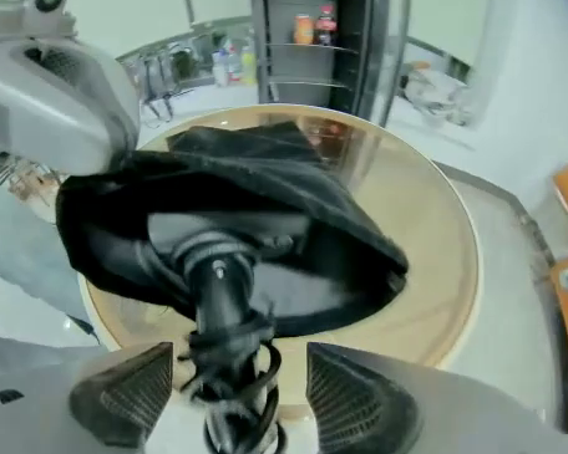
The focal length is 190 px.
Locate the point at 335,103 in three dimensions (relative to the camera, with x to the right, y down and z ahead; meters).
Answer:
(0.229, -0.504, 0.736)

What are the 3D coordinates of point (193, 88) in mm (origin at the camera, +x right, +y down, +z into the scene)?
(-519, -910, 994)

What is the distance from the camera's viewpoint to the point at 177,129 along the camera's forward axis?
0.366 metres

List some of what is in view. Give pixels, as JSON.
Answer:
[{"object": "dark hair dryer", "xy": [214, 266]}]

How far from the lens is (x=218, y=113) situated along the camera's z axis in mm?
439

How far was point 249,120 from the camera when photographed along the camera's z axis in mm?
470

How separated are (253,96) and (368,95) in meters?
0.689

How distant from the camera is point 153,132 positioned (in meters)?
1.025

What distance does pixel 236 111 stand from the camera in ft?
1.488

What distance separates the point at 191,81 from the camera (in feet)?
3.317

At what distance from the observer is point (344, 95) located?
26.57 inches

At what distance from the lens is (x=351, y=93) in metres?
0.640
